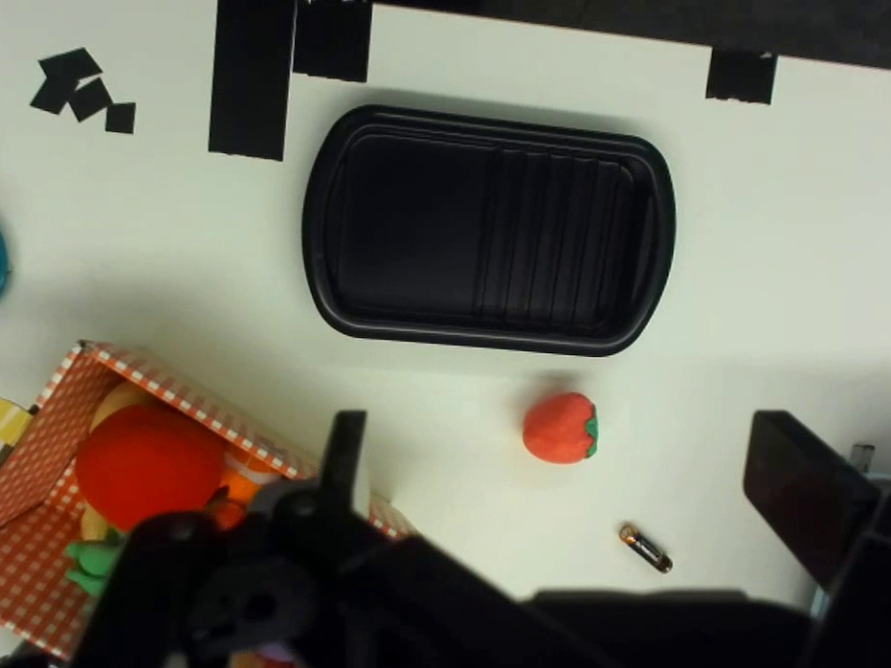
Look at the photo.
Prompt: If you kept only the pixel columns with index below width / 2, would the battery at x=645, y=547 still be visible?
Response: no

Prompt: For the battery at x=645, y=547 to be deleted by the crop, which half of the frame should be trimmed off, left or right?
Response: right

